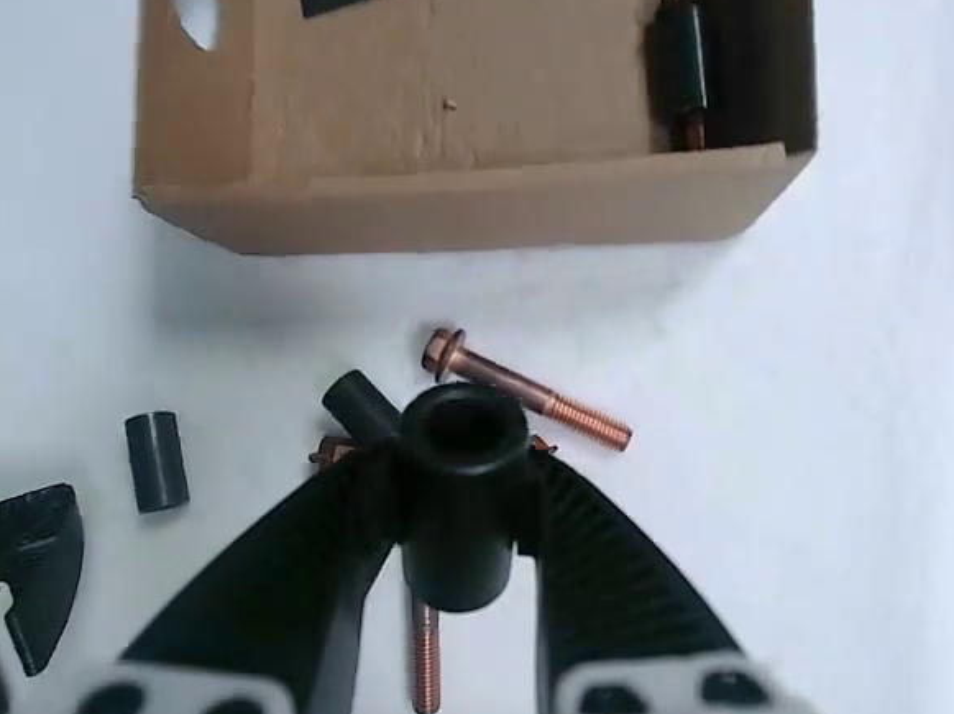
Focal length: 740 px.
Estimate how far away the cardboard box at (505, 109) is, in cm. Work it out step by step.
True size ≈ 19.7 cm
Endpoints: (137, 109), (815, 109)
Size in pixels = 815 - 137 = 678 px
Depth = focal length * true size / size in pixels = 740 * 19.7 / 678 = 21.5 cm
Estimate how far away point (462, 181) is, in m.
0.207
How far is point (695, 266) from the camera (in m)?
0.254
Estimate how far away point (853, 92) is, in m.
0.252
